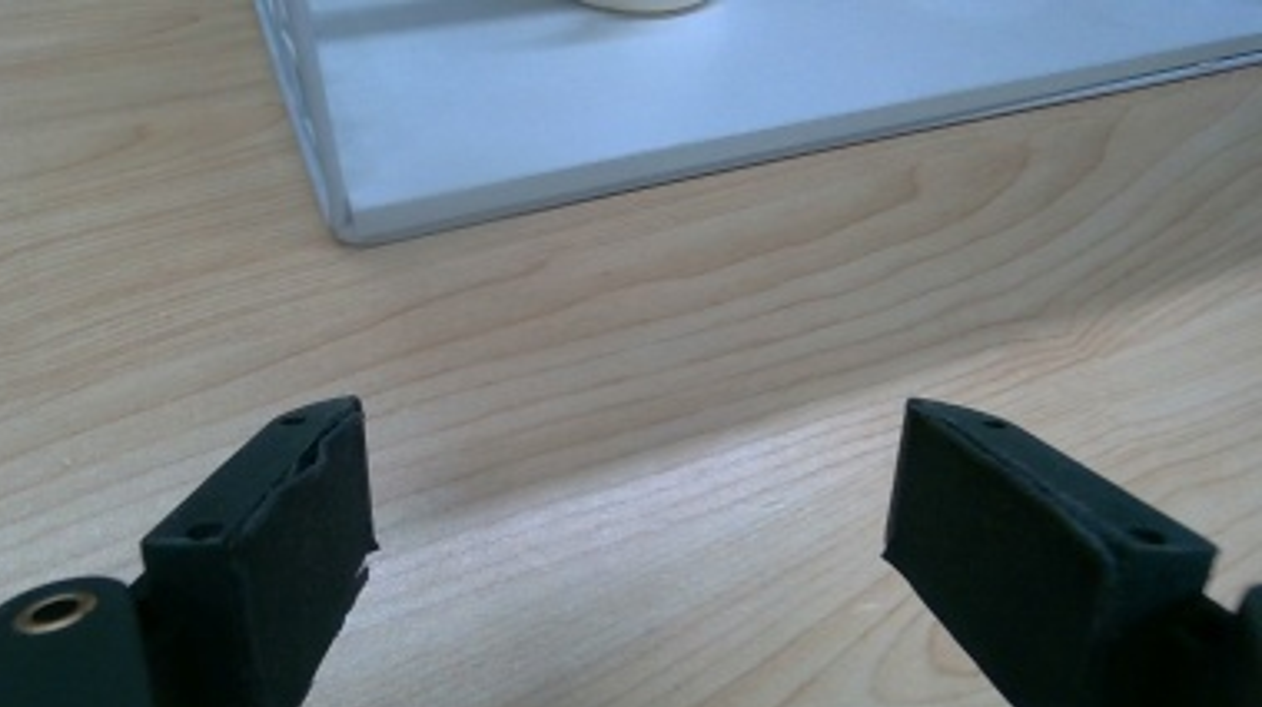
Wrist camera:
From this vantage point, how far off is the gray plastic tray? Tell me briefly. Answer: Looks like 8.2 in.
